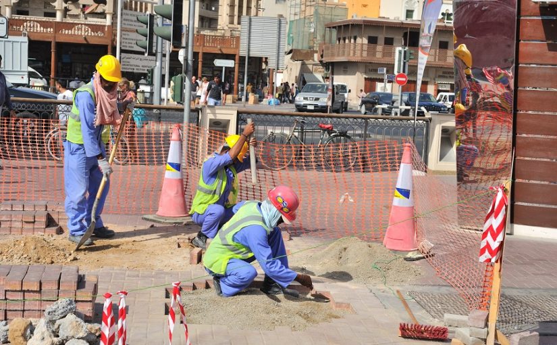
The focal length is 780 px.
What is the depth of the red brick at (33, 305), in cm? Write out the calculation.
Opposite edges: (23, 305), (41, 305)
Real size ≈ 11.9 cm
Apparent size = 41 − 23 = 18 px
Distance = focal length × real size ÷ apparent size = 780 × 11.9 ÷ 18 = 515.7 cm
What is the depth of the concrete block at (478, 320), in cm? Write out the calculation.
Opposite edges: (467, 318), (487, 318)
Real size ≈ 14.6 cm
Apparent size = 487 − 467 = 20 px
Distance = focal length × real size ÷ apparent size = 780 × 14.6 ÷ 20 = 569.4 cm
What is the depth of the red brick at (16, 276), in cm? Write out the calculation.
Opposite edges: (19, 264), (12, 290)
Real size ≈ 18.3 cm
Apparent size = √((19 − 12)² + (290 − 264)²) = 27 px
Distance = focal length × real size ÷ apparent size = 780 × 18.3 ÷ 27 = 528.7 cm
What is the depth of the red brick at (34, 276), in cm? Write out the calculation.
Opposite edges: (35, 264), (30, 291)
Real size ≈ 18.3 cm
Apparent size = √((35 − 30)² + (291 − 264)²) = 27 px
Distance = focal length × real size ÷ apparent size = 780 × 18.3 ÷ 27 = 528.7 cm
